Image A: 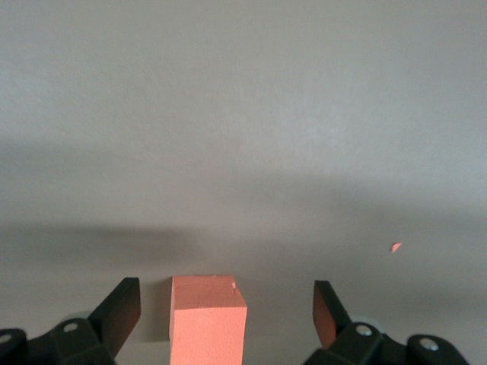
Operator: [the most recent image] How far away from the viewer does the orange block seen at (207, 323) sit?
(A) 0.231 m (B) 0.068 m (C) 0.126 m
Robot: A
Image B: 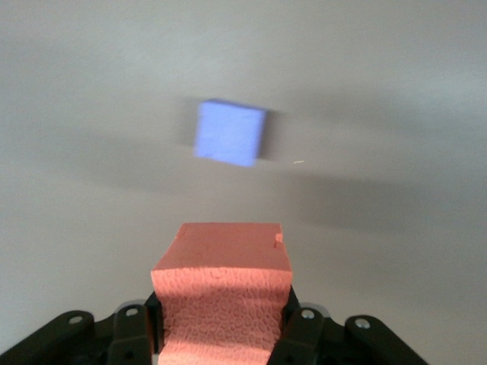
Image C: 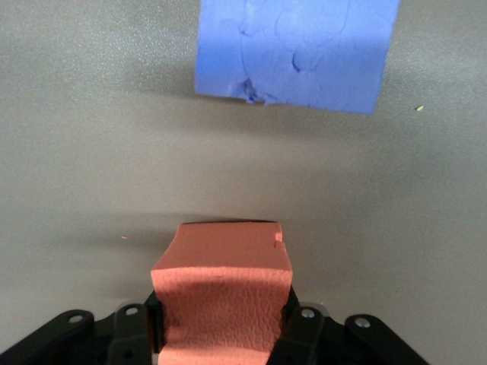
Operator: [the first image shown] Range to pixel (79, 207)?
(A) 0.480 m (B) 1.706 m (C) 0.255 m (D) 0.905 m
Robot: C
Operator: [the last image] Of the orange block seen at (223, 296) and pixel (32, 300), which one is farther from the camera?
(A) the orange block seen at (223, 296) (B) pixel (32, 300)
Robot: B
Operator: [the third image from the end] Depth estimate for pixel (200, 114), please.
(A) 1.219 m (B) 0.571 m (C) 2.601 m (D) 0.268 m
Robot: D
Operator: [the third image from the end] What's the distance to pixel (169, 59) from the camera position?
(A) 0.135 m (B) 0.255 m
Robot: B
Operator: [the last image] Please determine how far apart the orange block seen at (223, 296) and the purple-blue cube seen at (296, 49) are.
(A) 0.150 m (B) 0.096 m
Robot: B
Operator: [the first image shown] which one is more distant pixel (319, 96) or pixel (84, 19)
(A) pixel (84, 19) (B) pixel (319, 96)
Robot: B
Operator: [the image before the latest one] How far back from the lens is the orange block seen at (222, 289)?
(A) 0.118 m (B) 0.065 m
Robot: A
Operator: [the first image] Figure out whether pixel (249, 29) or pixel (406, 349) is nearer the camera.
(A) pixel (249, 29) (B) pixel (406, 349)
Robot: B
